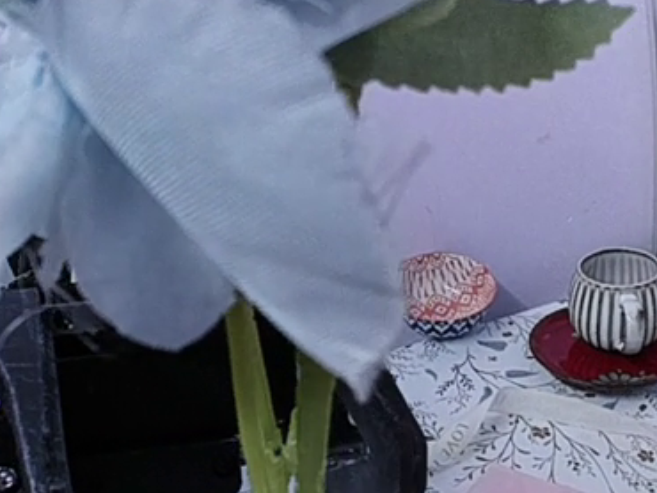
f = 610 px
* **measured depth of point (x=617, y=314):** 0.493 m
* **measured depth of point (x=652, y=94):** 0.695 m
* **measured depth of point (x=562, y=337):** 0.558 m
* **measured depth of point (x=448, y=460):** 0.442 m
* **measured depth of point (x=558, y=148):** 0.685 m
* **measured depth of point (x=148, y=383):** 0.158 m
